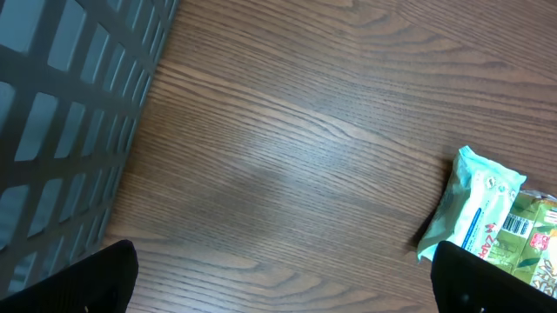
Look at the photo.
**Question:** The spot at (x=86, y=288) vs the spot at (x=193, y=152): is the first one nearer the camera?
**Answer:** yes

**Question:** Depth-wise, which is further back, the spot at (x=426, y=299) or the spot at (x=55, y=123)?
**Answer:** spot at (x=426, y=299)

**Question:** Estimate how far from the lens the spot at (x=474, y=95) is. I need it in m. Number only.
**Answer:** 0.305

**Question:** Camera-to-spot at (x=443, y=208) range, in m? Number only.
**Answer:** 0.295

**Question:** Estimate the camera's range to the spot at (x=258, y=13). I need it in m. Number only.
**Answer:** 0.278

